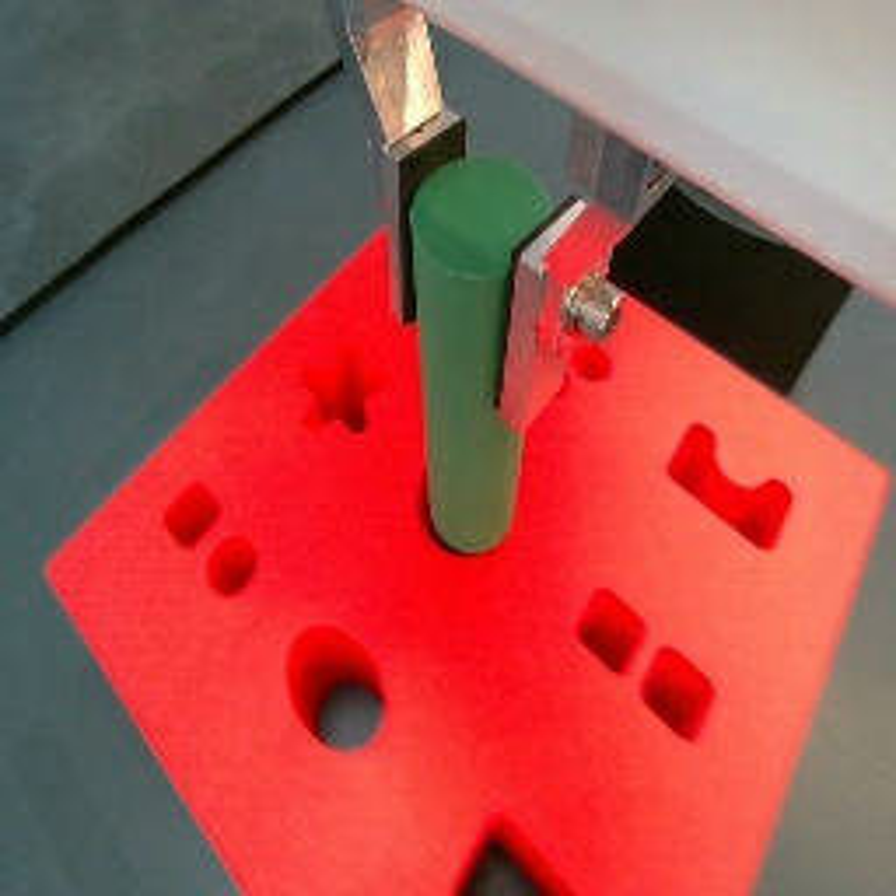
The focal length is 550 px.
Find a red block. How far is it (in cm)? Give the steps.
Pixel: (621, 694)
Edges: (123, 490), (810, 720)
Apparent size = sqrt((810 - 123)**2 + (720 - 490)**2) = 724 px
Physical size ~ 24.9 cm
Distance from the camera = focal length * physical size / apparent size = 550 * 24.9 / 724 = 18.9 cm
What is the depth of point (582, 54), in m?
0.071
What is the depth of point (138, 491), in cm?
21.3
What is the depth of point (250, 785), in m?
0.167
